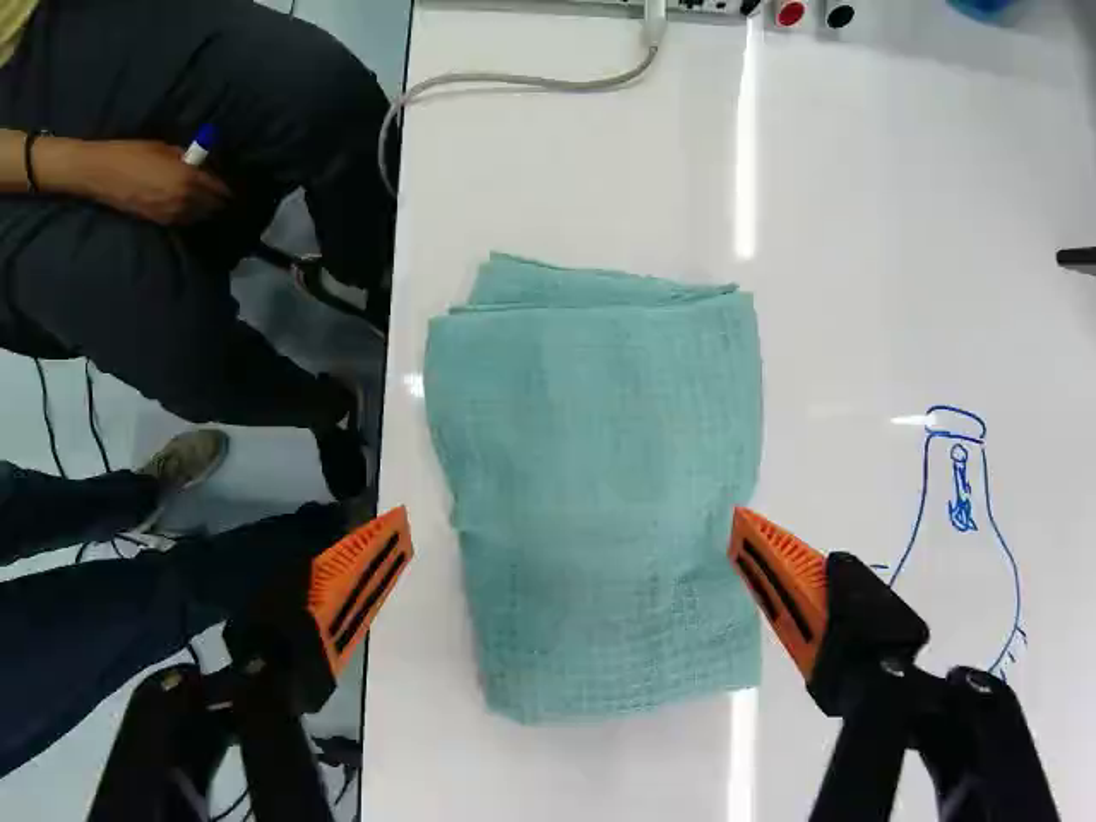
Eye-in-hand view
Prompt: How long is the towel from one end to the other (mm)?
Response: 243 millimetres

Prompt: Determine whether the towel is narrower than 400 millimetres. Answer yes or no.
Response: yes

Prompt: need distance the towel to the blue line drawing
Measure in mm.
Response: 228 millimetres

